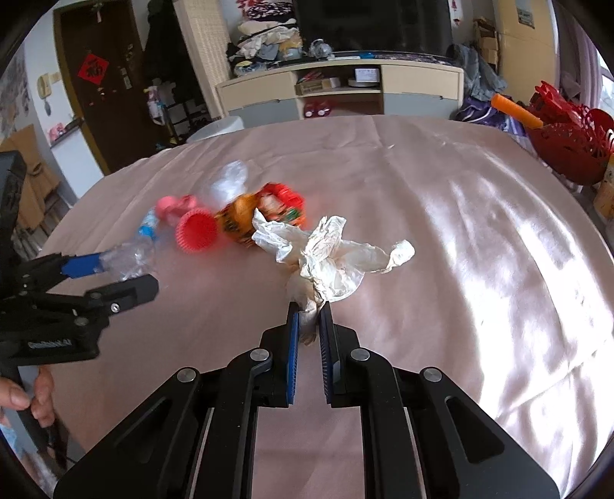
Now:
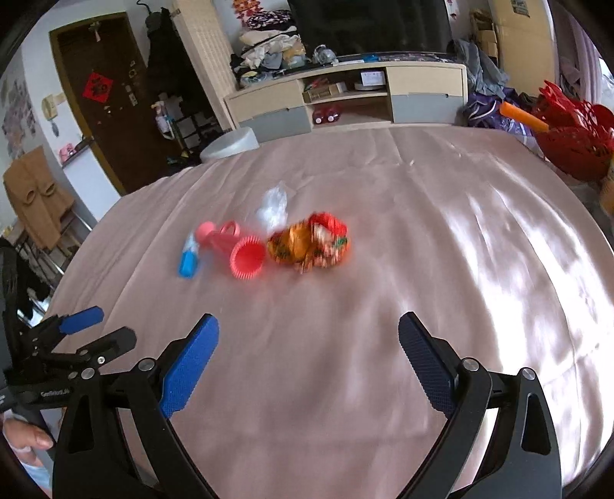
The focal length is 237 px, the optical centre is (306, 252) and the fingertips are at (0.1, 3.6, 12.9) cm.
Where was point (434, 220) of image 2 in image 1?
[408, 202]
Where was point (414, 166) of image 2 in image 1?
[393, 149]
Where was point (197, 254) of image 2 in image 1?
[155, 230]
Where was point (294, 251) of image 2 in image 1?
[241, 221]
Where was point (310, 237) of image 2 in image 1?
[258, 205]
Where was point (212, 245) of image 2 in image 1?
[169, 220]
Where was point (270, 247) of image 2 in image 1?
[220, 220]
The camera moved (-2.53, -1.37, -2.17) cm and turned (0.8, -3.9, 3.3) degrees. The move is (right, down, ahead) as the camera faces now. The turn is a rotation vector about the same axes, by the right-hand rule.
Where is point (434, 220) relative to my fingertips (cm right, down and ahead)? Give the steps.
Same point in image 1: (408, 202)
Lens distortion: large, but it mostly cancels out here
With the camera's turn undone = (408, 202) rotated by (-0.8, 3.9, -3.3) degrees = (424, 197)
Shift in y = 197 - 220 = -23 px
Pixels from centre = 197 - 252 = -55 px
Depth = (focal length · move down - pixels from centre · move ahead) / shift = (237 · (-1.37) - (-55) · (-2.17)) / (-23) = (-324.69 - 119.35) / (-23) = -444.04 / (-23) = 19.3 cm
Right of the camera ≈ 11.8 cm
Down from the camera ≈ -3.0 cm
From the fingertips = (right, down, depth) - fingertips = (11.8, -3.0, 19.3) - (0.1, 3.6, 12.9) = (11.7, -6.6, 6.4) cm
If I closed now, would that point be between the fingertips? no
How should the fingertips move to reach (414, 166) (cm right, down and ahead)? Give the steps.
Same point in image 1: (393, 149)
Lens distortion: large, but it mostly cancels out here
With the camera's turn undone = (393, 149) rotated by (-0.8, 3.9, -3.3) degrees = (405, 145)
Shift in y = 145 - 166 = -21 px
Pixels from centre = 145 - 252 = -107 px
Depth = (focal length · move down - pixels from centre · move ahead) / shift = (237 · (-1.37) - (-107) · (-2.17)) / (-21) = (-324.69 - 232.19) / (-21) = -556.88 / (-21) = 26.5 cm
Right of the camera ≈ 13.7 cm
Down from the camera ≈ -11.0 cm
From the fingertips = (right, down, depth) - fingertips = (13.7, -11.0, 26.5) - (0.1, 3.6, 12.9) = (13.6, -14.6, 13.6) cm
If I closed now, would that point be between the fingertips? no
